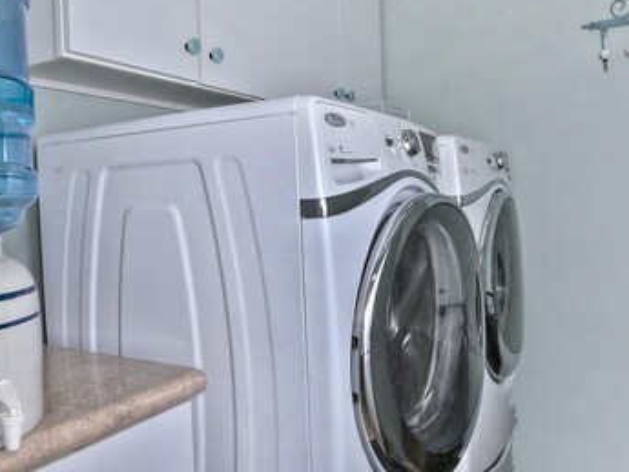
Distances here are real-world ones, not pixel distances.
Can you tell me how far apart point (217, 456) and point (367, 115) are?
78cm

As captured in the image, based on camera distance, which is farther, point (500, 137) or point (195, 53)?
point (500, 137)

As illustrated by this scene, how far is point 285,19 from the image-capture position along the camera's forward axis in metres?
1.87

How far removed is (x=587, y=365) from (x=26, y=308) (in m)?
2.04

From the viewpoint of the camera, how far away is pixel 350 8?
227 centimetres

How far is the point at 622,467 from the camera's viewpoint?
213 cm

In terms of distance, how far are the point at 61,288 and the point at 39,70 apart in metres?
0.55

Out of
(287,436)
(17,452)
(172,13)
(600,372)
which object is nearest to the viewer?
(17,452)

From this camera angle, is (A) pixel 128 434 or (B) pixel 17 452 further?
(A) pixel 128 434

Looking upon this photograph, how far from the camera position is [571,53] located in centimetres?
214

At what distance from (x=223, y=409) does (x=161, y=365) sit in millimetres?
157

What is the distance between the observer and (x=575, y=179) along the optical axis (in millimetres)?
2164

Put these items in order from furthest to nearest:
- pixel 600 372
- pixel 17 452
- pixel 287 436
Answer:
pixel 600 372 > pixel 287 436 > pixel 17 452

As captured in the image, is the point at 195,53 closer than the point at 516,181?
Yes

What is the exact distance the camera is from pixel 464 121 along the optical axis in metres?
2.37

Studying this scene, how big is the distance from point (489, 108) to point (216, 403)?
1712mm

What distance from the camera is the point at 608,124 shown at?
2.10m

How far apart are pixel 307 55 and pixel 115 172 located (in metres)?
0.95

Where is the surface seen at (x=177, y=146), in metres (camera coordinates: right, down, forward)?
(-0.28, -0.19, 1.18)

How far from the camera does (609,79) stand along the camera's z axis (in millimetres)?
2081

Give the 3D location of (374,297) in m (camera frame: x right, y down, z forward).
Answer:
(0.12, 0.12, 1.08)

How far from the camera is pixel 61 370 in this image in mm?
1120

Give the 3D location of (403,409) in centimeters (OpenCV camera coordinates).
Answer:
(20, 38, 125)
